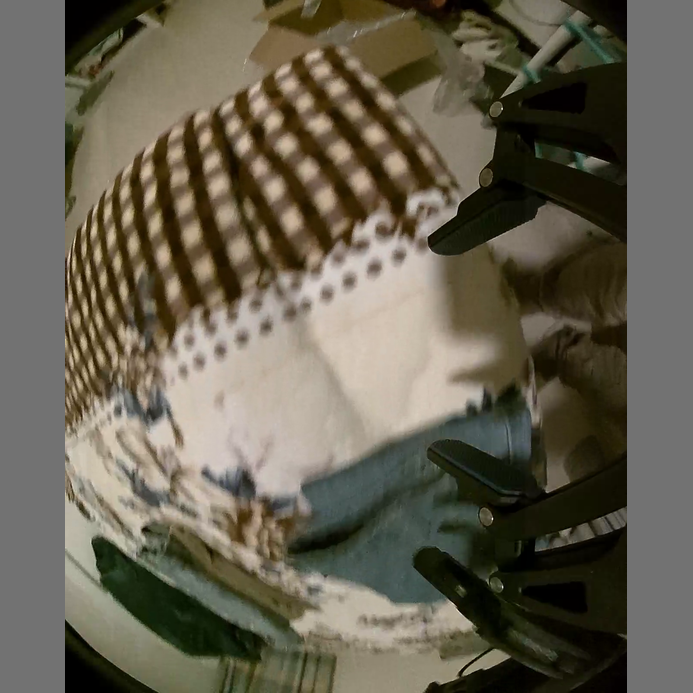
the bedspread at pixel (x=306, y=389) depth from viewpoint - 8.7 inches
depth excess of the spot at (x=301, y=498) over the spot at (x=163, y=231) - 3.2 inches
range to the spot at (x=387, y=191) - 7.3 inches
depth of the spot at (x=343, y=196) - 7.4 inches
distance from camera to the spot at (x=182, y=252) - 7.1 inches
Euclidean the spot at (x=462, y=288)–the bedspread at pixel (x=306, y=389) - 6.2 inches
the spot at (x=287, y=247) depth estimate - 7.8 inches
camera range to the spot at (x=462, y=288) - 8.1 inches
